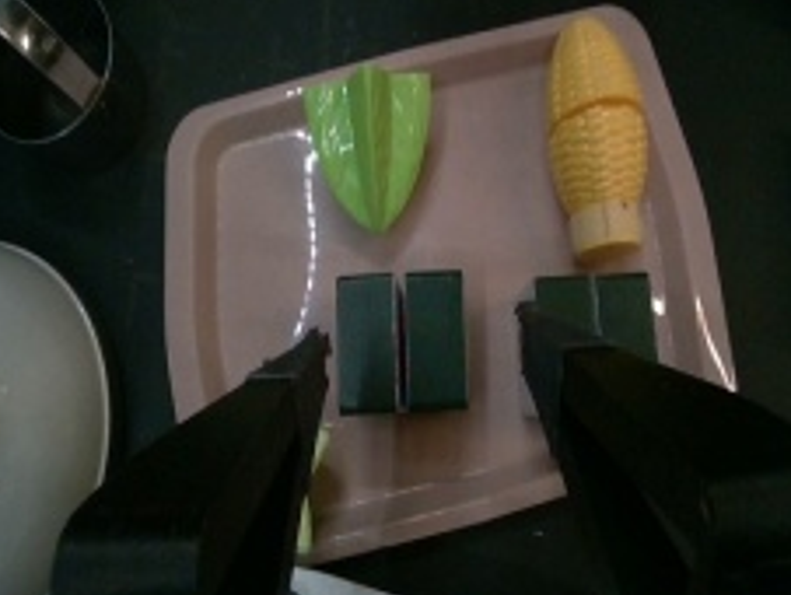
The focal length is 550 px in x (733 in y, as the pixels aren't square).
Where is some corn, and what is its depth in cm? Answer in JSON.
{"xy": [600, 124], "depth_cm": 20.2}
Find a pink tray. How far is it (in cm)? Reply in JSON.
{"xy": [246, 176], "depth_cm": 23.5}
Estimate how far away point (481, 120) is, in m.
0.24
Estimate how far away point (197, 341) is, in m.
0.21
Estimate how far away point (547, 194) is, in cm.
23.2
